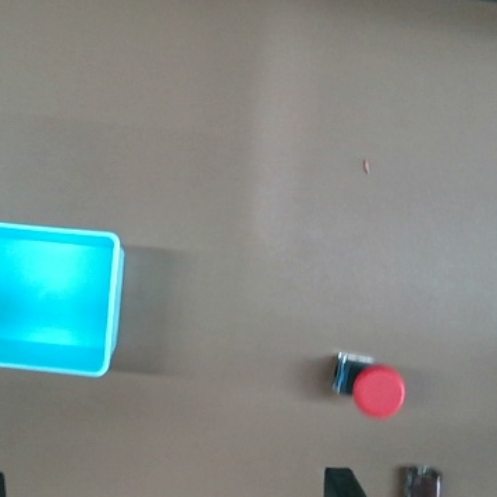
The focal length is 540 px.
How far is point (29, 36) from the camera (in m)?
0.471
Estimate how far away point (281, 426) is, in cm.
48.3
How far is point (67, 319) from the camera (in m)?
0.484
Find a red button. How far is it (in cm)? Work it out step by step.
Pixel: (379, 391)
Edges: (353, 386), (404, 396)
Span in pixels = √((404 - 353)² + (396 - 386)²) = 52 px
True span ≈ 3.9 cm
Depth = focal length × true span / span in pixels = 540 × 3.9 / 52 = 40.5 cm
